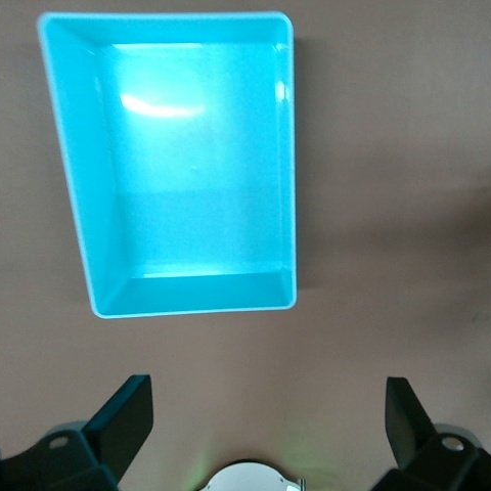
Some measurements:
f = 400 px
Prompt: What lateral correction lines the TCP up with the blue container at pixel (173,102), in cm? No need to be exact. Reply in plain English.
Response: Lining my fingers up with the blue container at pixel (173,102) takes a sideways move of 14 cm left.

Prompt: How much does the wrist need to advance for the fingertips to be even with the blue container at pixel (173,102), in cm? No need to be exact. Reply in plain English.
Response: The fingertips would draw level with the blue container at pixel (173,102) after a forward move of 35 cm.

